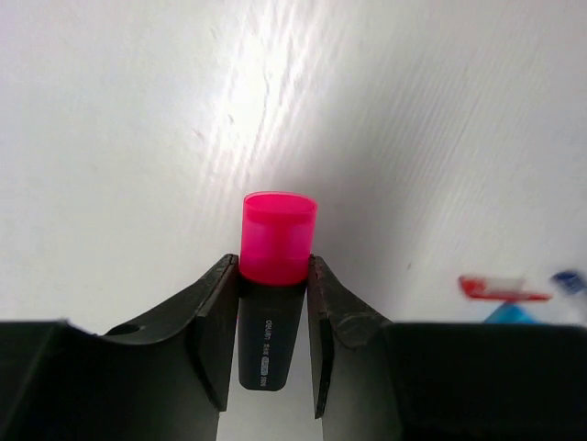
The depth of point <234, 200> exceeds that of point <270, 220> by 7.0 cm.
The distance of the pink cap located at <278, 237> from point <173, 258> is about 9.9 cm.
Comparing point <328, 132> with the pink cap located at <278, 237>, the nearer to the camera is the pink cap located at <278, 237>.
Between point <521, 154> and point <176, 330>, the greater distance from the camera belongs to point <521, 154>.
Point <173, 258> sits 20.2 cm from the camera.
